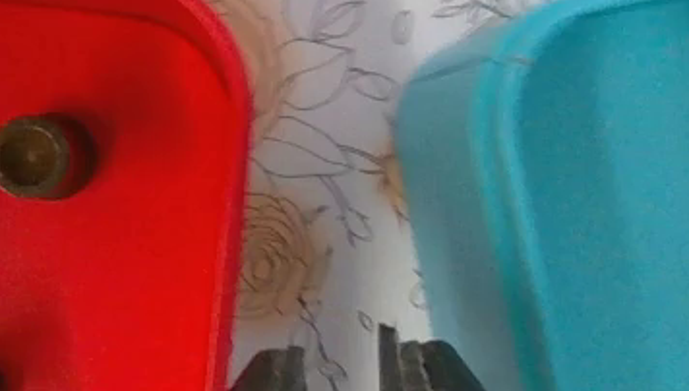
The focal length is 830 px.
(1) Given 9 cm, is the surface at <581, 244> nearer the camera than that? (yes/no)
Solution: No
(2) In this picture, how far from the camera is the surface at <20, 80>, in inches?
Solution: About 6.4 in from the camera.
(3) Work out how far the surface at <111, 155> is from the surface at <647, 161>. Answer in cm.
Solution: Just about 11.9 cm.
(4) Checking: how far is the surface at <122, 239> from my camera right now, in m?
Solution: Approximately 0.168 m.
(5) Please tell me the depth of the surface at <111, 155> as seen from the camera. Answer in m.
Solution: 0.167 m.
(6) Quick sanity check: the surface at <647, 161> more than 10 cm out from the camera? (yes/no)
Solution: Yes
